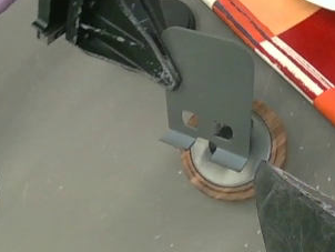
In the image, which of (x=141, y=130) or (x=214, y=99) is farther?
(x=141, y=130)

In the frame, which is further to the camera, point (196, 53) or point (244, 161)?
point (244, 161)

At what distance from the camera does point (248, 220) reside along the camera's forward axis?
0.388m

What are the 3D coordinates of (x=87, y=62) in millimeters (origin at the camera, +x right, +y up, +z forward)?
(-108, 85, 577)

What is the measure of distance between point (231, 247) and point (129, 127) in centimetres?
18.0

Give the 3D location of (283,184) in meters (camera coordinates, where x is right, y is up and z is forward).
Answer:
(0.033, -0.017, 0.128)

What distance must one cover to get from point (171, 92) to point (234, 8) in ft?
0.757

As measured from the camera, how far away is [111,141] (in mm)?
493

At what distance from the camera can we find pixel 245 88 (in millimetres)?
282

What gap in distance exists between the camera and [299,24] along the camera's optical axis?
46.8 cm

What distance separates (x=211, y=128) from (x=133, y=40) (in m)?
0.086

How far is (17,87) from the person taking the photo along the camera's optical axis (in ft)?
1.995

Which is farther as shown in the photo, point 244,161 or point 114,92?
point 114,92

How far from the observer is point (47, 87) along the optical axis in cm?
58.3

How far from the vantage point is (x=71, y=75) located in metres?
0.575

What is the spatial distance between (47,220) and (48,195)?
31mm

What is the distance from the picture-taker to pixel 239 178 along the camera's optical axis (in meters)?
0.382

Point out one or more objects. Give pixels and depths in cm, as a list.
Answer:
- grey upright plate (213,91): 29.7 cm
